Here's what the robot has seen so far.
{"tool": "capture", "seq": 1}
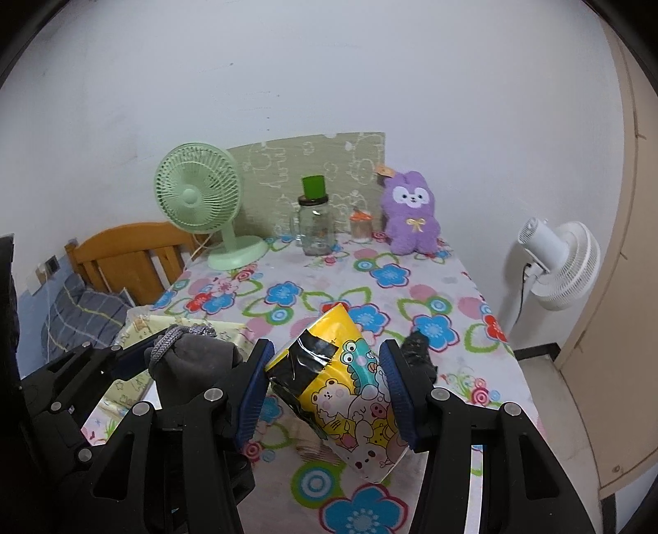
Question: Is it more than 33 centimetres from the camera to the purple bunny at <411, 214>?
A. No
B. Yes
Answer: B. Yes

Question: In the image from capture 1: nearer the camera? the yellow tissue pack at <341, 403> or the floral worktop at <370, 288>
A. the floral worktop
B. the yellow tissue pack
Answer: B. the yellow tissue pack

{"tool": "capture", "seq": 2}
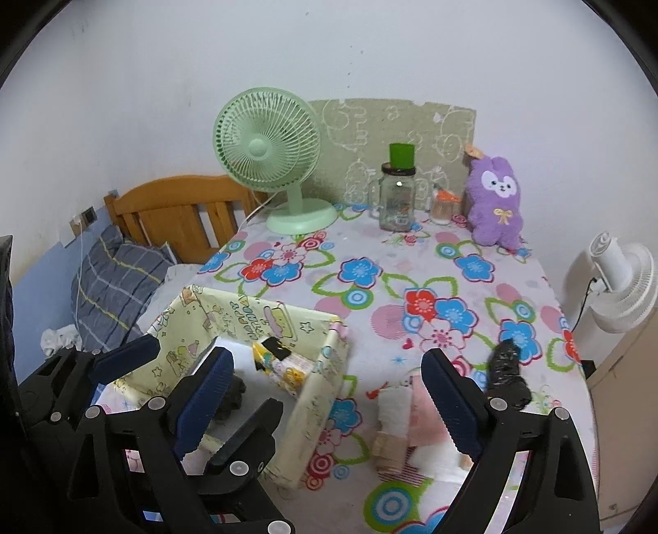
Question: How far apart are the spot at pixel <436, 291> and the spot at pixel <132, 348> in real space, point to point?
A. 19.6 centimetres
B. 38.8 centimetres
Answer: B. 38.8 centimetres

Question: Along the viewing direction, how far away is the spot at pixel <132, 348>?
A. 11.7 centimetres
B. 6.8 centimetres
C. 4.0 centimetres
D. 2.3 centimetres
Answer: A. 11.7 centimetres

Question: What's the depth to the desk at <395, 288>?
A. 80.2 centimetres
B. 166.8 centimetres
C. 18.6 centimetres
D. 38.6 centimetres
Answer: D. 38.6 centimetres

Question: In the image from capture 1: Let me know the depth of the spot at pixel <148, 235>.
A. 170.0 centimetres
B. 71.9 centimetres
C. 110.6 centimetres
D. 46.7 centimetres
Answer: B. 71.9 centimetres

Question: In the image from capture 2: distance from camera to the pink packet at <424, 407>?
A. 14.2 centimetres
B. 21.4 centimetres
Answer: B. 21.4 centimetres

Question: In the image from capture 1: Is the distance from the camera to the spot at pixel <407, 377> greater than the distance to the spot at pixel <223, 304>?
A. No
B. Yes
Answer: A. No

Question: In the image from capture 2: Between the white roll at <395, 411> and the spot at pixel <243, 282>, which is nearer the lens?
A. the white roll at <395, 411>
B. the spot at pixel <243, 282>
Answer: A. the white roll at <395, 411>

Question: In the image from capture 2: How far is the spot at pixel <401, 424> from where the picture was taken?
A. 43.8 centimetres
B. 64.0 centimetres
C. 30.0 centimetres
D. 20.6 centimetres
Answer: D. 20.6 centimetres

